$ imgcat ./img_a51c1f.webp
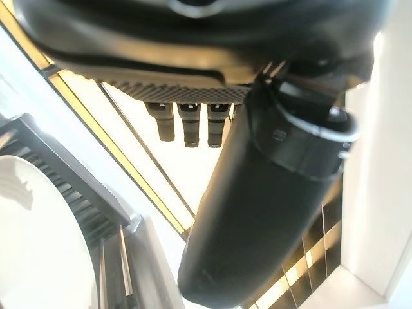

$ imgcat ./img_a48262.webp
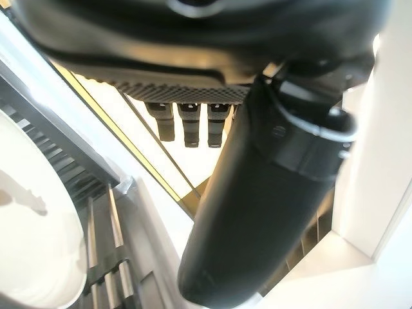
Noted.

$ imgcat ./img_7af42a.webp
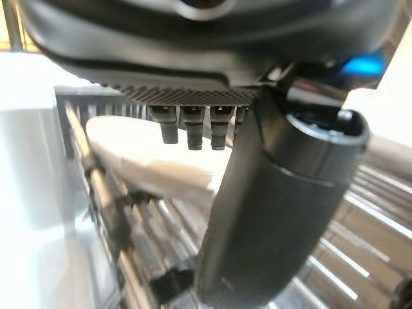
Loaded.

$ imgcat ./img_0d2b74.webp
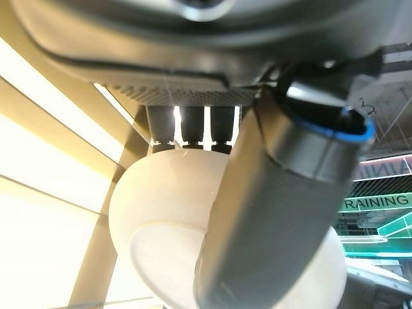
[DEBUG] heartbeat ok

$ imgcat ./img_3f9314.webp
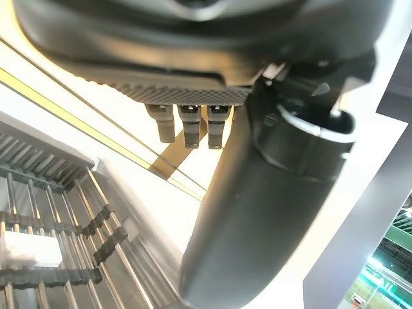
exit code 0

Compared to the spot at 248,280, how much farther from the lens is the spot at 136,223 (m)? 0.247 meters
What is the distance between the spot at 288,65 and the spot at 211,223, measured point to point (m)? 0.058 meters
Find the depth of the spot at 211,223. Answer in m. 0.074 meters
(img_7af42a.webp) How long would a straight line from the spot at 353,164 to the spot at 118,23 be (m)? 0.071 meters
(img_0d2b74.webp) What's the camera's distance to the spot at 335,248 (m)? 0.148 meters
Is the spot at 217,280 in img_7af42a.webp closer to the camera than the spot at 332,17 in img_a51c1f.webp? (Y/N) N
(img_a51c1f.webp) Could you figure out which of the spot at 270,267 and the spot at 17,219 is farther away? the spot at 17,219
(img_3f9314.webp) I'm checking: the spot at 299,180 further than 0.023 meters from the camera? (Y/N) Y
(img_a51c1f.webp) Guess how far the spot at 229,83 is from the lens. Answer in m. 0.057 meters
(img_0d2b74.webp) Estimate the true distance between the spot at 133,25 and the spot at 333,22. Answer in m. 0.055 meters
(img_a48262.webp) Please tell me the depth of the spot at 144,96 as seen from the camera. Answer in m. 0.072 meters
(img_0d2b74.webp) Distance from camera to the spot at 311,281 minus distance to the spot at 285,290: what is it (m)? 0.056 meters
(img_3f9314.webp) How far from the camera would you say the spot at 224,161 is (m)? 0.070 meters
